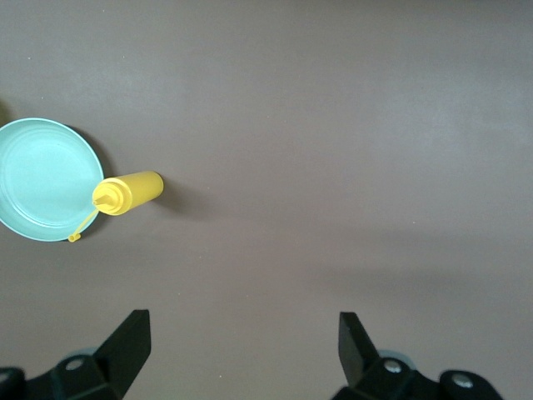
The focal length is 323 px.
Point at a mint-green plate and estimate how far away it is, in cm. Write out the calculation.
Location: (42, 179)
Edge pixels: (51, 121), (51, 241)
Span in the image = 241 - 121 = 120 px
Actual span ≈ 19.7 cm
Depth = focal length · actual span / span in the image = 323 · 19.7 / 120 = 53.0 cm
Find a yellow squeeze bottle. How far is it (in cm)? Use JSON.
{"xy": [129, 194], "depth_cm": 40.5}
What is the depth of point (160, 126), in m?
0.524
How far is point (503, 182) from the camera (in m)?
0.533
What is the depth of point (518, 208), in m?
0.540
